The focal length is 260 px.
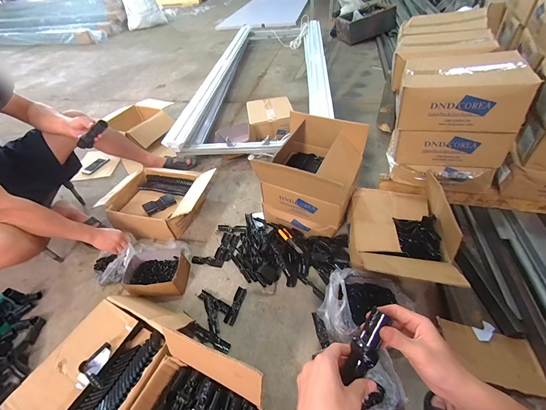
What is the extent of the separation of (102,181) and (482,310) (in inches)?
73.26

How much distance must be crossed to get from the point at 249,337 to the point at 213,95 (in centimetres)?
153.6

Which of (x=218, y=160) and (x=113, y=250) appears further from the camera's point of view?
(x=218, y=160)

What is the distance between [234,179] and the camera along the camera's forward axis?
138.9 cm

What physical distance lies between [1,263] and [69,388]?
407 mm

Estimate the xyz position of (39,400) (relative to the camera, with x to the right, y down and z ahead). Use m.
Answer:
(-0.585, 0.488, 0.645)

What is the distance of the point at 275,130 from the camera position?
4.844 ft

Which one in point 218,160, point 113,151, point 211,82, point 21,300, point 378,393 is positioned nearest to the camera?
point 378,393

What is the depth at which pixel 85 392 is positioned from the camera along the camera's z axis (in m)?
0.68

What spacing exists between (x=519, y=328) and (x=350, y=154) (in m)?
0.72

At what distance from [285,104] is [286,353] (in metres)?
1.30

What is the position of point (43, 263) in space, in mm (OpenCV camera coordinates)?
(-971, 247, 1090)

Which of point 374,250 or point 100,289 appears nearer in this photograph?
point 374,250

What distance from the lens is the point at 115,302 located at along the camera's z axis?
0.80 m

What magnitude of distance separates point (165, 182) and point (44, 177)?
488mm

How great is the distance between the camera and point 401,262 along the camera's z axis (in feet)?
2.51

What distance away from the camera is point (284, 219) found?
103.5 cm

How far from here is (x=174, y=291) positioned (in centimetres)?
88.1

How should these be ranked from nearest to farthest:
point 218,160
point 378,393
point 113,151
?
point 378,393 → point 113,151 → point 218,160

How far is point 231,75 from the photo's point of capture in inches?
82.64

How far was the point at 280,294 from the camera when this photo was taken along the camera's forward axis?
2.958ft

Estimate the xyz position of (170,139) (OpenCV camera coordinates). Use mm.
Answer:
(-528, -339, 1322)

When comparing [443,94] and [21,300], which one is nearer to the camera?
[443,94]
